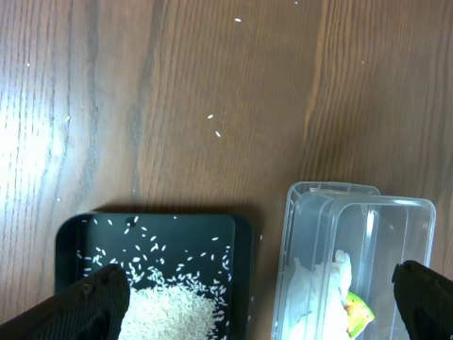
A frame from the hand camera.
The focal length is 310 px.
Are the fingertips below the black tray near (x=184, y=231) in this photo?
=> Yes.
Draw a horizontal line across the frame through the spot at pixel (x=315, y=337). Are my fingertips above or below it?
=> In the frame, the fingertips are above the spot at pixel (x=315, y=337).
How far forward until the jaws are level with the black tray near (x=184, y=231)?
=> Still 21.1 centimeters.
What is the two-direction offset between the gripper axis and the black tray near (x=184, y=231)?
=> You'd move 8.4 centimeters to the left and 14.3 centimeters down.
